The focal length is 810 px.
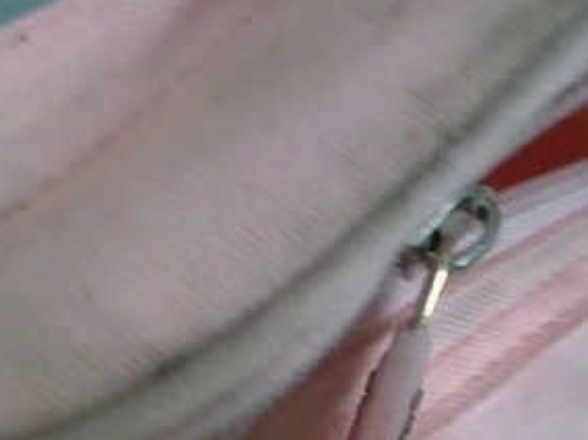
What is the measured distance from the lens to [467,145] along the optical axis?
0.248 ft

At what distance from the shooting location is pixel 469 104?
0.252 feet

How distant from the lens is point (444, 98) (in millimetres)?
78

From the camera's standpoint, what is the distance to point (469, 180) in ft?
0.252

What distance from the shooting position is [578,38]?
2.93 inches
